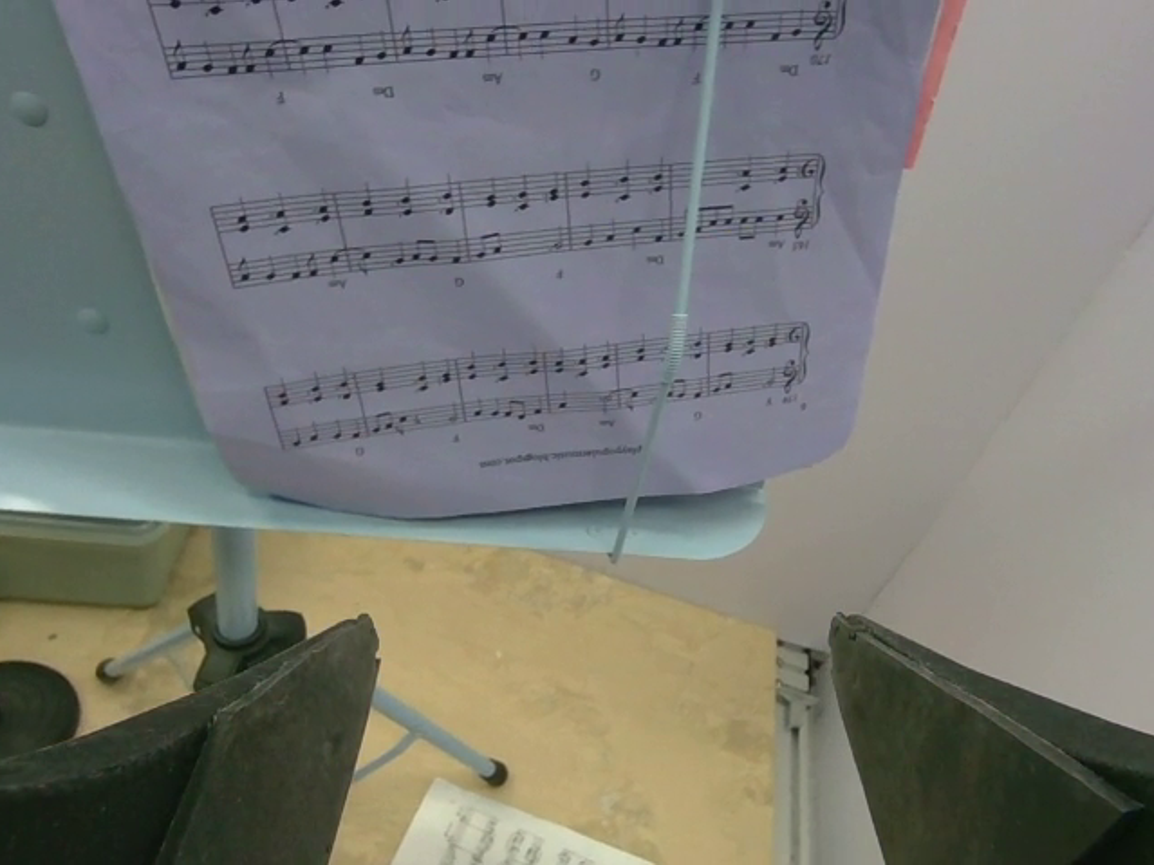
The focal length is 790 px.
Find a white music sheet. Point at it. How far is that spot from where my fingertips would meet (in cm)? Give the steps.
Where the fingertips would meet: at (603, 634), depth ≈ 14.6 cm
White music sheet: at (401, 161), depth ≈ 20.2 cm
Forward = object depth - fingertip depth = 20.2 - 14.6 = 5.6 cm
Right of the fingertips ≈ -5.3 cm
Down from the fingertips ≈ -10.8 cm
Straight-line distance = √(forward² + right² + down²) = √(5.6² + (-5.3)² + (-10.8)²) = 13.3 cm
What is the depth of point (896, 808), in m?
0.113
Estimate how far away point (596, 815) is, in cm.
67.0
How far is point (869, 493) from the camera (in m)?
0.757
